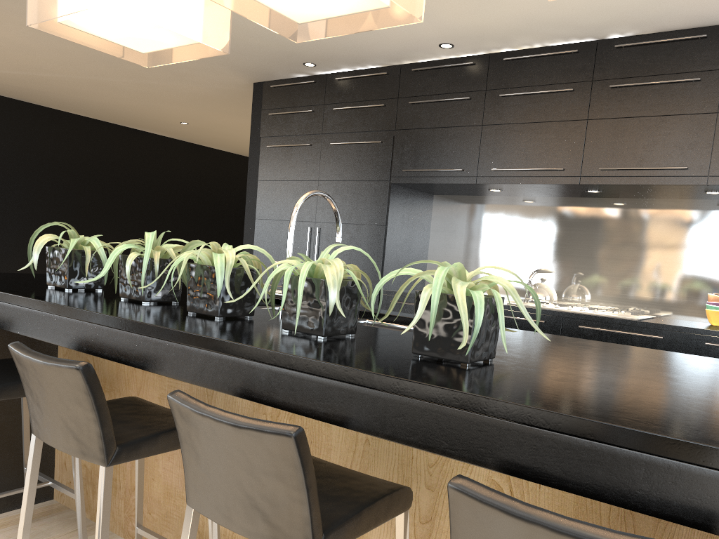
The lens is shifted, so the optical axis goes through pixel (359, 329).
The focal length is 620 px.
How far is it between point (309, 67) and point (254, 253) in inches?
65.2

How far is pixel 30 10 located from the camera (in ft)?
7.73

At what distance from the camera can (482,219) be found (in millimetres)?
5062

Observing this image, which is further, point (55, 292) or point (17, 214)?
point (17, 214)

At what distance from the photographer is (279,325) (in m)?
1.73

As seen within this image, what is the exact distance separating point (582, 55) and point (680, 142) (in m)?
0.83

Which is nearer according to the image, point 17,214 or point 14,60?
point 14,60

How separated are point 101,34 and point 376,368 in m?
2.11

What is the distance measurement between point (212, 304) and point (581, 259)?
3.57 meters

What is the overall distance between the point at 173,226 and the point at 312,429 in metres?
7.88

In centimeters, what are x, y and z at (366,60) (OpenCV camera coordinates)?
(5, -202, 465)

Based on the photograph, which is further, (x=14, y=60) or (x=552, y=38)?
(x=14, y=60)

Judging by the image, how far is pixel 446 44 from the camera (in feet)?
13.6

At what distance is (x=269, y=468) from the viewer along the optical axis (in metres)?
1.19

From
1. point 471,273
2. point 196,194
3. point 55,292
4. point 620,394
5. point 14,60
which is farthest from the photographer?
point 196,194

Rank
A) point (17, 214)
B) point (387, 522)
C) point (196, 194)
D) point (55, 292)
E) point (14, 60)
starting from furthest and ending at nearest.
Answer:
point (196, 194), point (17, 214), point (14, 60), point (55, 292), point (387, 522)

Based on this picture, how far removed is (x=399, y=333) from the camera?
1.80 m

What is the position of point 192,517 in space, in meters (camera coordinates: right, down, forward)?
(-0.38, 0.43, 1.41)

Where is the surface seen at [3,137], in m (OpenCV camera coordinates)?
(-4.10, -2.20, 7.14)

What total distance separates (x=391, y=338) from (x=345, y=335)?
124 millimetres

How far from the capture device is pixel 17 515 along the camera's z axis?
277cm

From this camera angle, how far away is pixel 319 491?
4.68ft

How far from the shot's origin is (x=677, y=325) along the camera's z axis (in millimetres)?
3647
